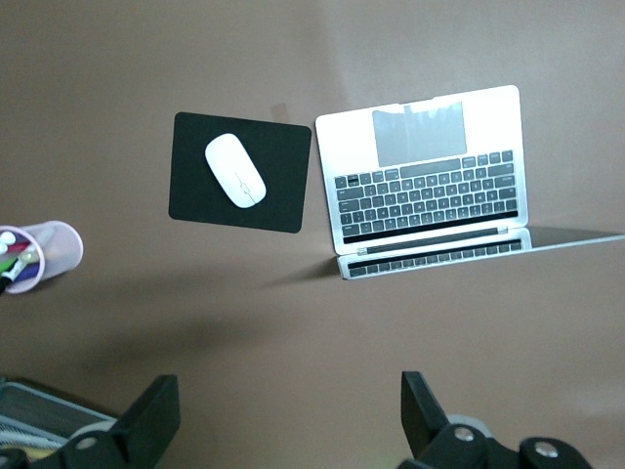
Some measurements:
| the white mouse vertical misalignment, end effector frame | 13 cm up |
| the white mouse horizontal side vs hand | left |
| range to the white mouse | 55 cm |
